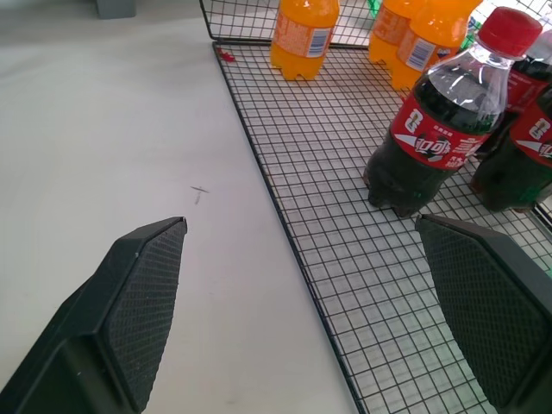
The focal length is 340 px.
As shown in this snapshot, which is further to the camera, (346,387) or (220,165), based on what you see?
(220,165)

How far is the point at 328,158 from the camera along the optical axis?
31.9 centimetres

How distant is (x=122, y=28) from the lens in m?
0.37

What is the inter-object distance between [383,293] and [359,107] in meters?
0.22

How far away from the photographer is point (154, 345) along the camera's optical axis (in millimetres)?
76

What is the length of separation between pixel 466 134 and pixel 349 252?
113 mm

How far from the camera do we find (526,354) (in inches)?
2.37

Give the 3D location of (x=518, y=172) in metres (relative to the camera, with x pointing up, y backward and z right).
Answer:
(0.030, -0.285, 0.207)

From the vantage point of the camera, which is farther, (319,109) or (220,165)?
(319,109)

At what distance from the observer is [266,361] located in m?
0.20

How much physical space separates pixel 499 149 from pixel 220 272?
26.4cm

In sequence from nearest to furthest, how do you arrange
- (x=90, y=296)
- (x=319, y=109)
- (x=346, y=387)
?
(x=90, y=296) → (x=346, y=387) → (x=319, y=109)

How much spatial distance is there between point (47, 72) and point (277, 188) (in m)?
0.24

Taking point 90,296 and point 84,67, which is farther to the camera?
point 84,67

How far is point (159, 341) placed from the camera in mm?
80

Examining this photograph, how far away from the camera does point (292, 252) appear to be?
248 millimetres

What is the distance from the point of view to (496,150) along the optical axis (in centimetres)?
30.3

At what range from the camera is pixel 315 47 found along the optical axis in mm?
350

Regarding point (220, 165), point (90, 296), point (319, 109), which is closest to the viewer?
point (90, 296)

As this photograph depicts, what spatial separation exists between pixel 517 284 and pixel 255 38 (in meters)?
0.42

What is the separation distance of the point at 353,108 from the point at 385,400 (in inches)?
11.40

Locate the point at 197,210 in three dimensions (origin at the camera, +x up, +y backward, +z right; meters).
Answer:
(-0.003, -0.250, -0.057)

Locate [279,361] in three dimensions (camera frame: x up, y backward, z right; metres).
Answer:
(-0.091, -0.199, 0.003)
